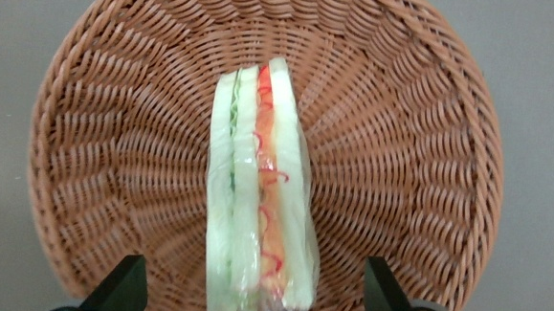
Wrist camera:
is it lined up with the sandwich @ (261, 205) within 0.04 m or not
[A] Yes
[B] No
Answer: A
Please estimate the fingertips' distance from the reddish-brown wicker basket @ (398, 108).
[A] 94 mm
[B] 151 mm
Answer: B
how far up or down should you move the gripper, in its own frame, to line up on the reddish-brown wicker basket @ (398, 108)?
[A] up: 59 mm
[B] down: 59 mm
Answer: A
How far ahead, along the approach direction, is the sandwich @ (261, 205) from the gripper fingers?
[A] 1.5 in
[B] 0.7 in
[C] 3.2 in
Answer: B
